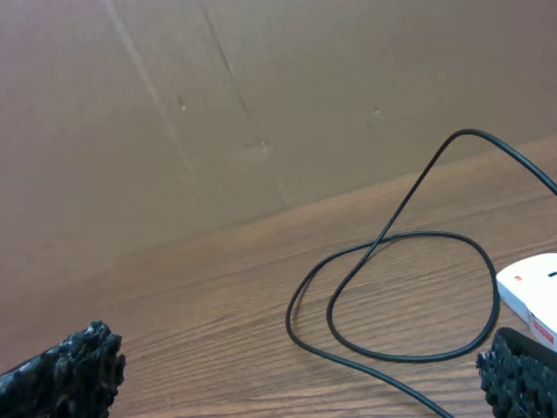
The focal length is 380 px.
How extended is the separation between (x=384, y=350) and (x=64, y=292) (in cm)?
64.9

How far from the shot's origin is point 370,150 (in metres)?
0.592

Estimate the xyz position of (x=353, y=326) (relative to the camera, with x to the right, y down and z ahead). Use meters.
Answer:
(0.072, 0.112, 0.353)

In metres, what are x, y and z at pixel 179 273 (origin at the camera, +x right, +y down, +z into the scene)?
(-0.154, 0.101, 0.608)

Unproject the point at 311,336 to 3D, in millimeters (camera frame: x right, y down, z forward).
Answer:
(33, 124, 366)

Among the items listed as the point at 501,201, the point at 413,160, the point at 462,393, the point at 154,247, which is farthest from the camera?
the point at 154,247

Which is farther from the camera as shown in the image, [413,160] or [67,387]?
[413,160]

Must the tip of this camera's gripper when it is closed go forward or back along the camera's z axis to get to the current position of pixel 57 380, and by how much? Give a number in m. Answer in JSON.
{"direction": "back", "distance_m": 0.021}

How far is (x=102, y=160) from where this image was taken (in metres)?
0.698

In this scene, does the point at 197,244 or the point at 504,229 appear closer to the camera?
the point at 504,229

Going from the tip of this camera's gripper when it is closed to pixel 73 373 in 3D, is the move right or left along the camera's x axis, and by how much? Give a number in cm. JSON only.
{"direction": "left", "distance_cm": 4.8}

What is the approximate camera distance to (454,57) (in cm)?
51.0

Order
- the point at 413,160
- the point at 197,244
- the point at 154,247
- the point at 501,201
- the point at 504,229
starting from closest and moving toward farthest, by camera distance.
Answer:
the point at 504,229 < the point at 501,201 < the point at 413,160 < the point at 197,244 < the point at 154,247

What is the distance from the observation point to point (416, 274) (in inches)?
14.88

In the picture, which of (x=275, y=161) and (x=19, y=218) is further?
(x=19, y=218)

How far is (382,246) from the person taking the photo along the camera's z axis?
0.446 metres

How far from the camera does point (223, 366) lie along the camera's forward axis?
38.0 cm

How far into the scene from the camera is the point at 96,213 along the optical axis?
29.61 inches

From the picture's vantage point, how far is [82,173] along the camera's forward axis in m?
0.719

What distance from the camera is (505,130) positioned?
21.13 inches

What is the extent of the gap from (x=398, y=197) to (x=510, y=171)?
0.150 meters

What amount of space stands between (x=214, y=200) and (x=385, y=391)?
1.569ft

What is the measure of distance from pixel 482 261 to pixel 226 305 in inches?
11.63

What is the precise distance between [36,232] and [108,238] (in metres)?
0.159

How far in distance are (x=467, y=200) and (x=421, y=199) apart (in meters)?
0.063

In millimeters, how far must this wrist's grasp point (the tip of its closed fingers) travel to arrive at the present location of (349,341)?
260

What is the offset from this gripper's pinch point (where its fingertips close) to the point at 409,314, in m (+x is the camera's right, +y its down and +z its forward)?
(0.112, 0.062, 0.242)
